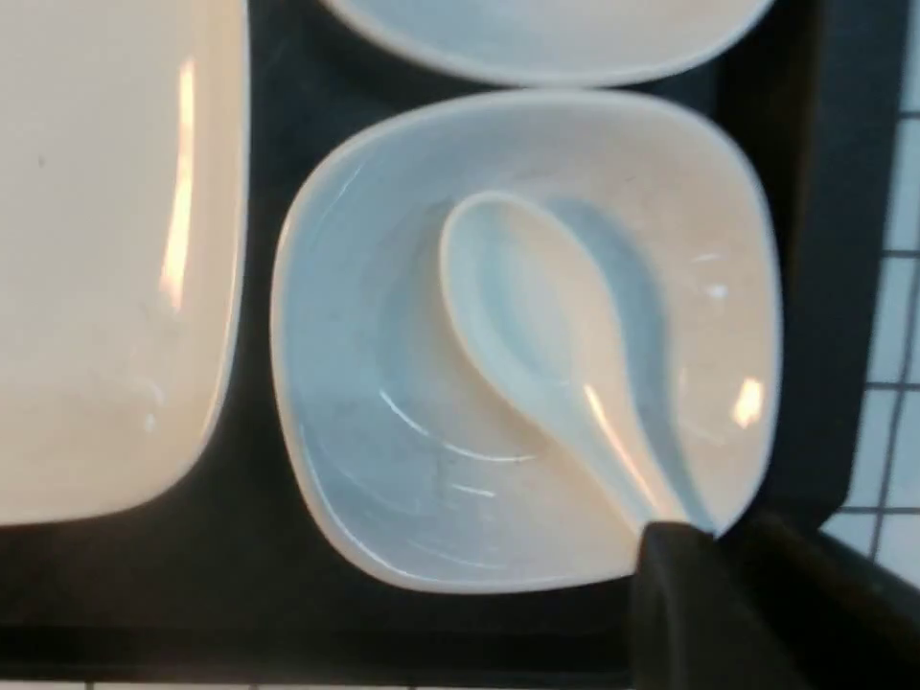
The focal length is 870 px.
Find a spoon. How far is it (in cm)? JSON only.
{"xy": [525, 284], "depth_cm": 24.5}
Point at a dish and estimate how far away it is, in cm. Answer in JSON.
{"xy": [13, 130], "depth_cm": 22.7}
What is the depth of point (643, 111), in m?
0.226
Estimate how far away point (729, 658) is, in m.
0.083
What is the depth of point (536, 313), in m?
0.246
